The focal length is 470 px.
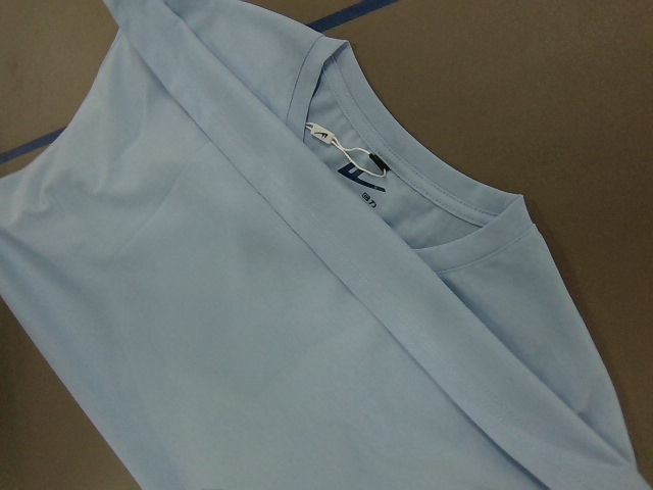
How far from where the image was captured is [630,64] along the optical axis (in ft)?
0.866

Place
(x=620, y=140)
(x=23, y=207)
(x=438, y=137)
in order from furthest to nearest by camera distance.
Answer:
(x=23, y=207), (x=438, y=137), (x=620, y=140)

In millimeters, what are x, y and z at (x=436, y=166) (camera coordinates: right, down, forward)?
(69, -49, 302)

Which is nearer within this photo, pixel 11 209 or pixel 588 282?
pixel 588 282

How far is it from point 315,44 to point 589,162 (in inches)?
7.72

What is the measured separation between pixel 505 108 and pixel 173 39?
0.878ft

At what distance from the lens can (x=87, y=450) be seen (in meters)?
0.411

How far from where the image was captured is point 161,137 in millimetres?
388

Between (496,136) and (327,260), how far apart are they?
136mm

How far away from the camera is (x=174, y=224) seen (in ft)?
1.249

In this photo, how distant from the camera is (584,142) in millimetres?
272

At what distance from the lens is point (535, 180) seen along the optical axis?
0.925ft

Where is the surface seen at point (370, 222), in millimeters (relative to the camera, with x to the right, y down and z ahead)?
(29, -14, 318)

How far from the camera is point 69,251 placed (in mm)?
426

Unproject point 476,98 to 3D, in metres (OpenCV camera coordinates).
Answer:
(0.093, -0.091, 0.295)

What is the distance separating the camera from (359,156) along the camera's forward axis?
32.1 cm

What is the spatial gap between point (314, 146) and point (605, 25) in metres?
0.190

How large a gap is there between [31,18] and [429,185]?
0.426 metres

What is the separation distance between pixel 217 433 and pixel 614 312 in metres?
0.283

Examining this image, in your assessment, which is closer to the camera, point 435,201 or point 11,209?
point 435,201

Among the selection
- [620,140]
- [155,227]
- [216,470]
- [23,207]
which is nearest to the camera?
[620,140]

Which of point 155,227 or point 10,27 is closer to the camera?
point 155,227

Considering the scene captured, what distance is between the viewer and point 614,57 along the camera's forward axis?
0.267m
